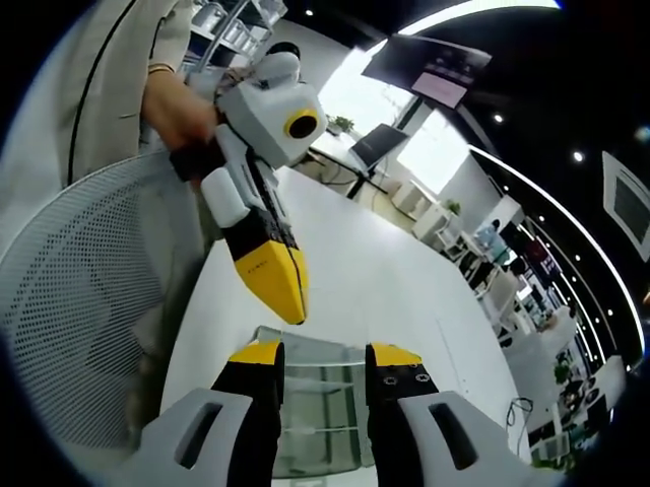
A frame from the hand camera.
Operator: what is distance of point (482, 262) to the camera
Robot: Roughly 332.2 cm.
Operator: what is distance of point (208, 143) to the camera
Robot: Roughly 11.1 cm.
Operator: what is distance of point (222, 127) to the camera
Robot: Roughly 10.8 cm.
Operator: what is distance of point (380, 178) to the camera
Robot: Roughly 488.3 cm.
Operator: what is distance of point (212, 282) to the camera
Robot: Roughly 25.5 cm.
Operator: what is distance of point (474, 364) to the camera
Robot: Roughly 46.0 cm.
